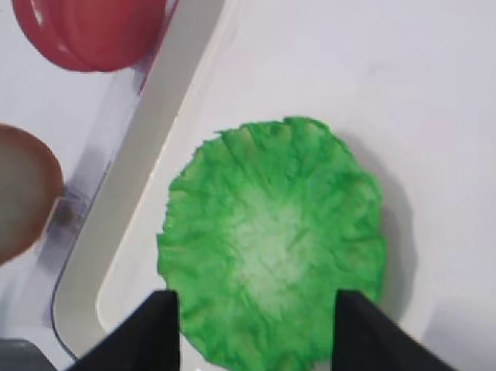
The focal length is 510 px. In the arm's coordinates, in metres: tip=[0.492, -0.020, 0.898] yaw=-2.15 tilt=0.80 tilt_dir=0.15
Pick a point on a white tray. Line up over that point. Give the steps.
White tray: pixel (452, 85)
Spot straight below the gripper: (401, 321)
Error right in the image ≈ 0.026 m
Error up in the image ≈ 0.096 m
Image right, in the arm's axes = (cos(yaw), sin(yaw)) = (cos(-2.15), sin(-2.15)) = (-0.547, -0.837)
Image up, in the arm's axes = (-sin(yaw), cos(yaw)) = (0.837, -0.547)
Move = error right × image right + error up × image up = 0.026 × (-0.547, -0.837) + 0.096 × (0.837, -0.547) = (0.066, -0.074) m
New position = tip + move = (0.492, -0.020) + (0.066, -0.074) = (0.558, -0.094) m
Length of the move = √(0.066² + (-0.074)²) = 0.099 m
Lined up before moving (within 0.02 m)? 0.099 ≥ 0.02, so no
